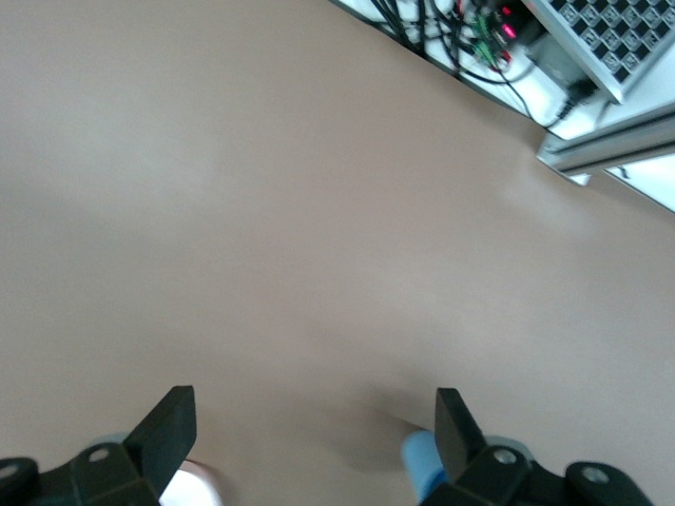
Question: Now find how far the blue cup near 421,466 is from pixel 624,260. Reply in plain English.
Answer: Approximately 39.7 centimetres.

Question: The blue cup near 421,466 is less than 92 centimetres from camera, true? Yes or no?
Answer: yes

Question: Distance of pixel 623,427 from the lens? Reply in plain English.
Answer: Looks like 57.8 centimetres.

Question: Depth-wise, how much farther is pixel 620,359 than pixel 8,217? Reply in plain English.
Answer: Something like 10.5 centimetres.

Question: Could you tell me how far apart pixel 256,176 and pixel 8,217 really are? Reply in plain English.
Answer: Roughly 28.7 centimetres in a straight line.

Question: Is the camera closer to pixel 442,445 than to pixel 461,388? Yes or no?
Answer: yes

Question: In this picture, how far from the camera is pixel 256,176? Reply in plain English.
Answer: 50.3 centimetres, roughly.

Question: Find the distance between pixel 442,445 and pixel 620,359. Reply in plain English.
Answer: Around 57.0 centimetres, point to point.

